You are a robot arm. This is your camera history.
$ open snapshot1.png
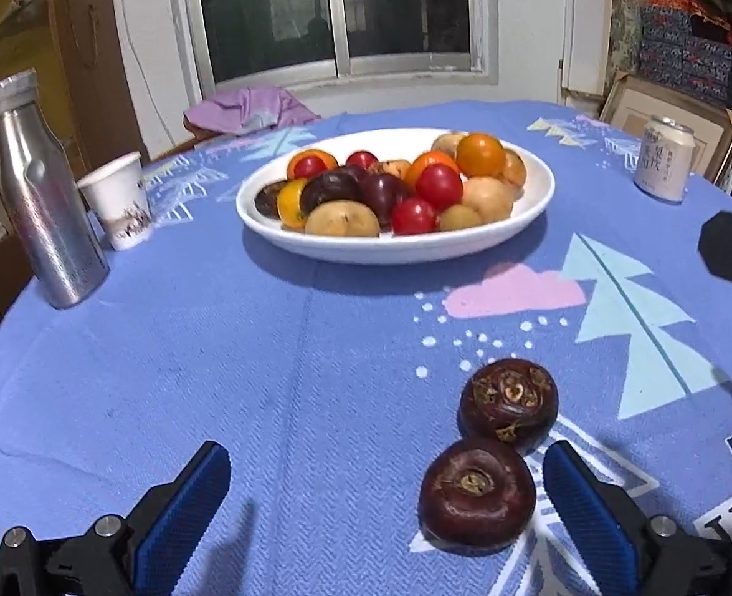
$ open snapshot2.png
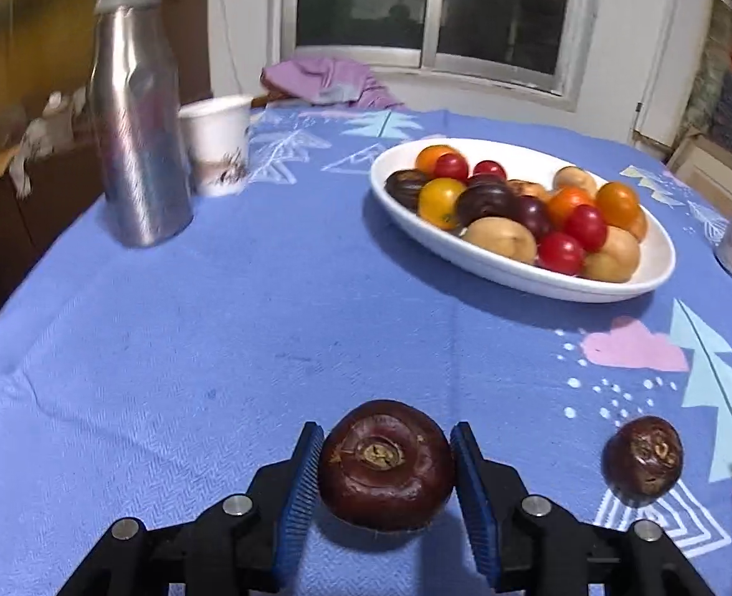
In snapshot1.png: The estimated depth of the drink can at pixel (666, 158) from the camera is 29 cm.
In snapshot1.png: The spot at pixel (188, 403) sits 18 cm from the camera.
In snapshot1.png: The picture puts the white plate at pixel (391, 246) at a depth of 20 cm.
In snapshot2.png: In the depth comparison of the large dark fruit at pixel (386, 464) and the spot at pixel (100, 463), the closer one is the large dark fruit at pixel (386, 464).
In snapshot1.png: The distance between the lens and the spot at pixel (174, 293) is 26 cm.
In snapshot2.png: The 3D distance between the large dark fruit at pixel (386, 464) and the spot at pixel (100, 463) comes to 13 cm.
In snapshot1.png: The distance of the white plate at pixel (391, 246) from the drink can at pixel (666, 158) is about 34 cm.
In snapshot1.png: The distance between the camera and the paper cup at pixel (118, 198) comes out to 30 cm.
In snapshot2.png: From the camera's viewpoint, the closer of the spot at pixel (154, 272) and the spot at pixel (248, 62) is the spot at pixel (154, 272).
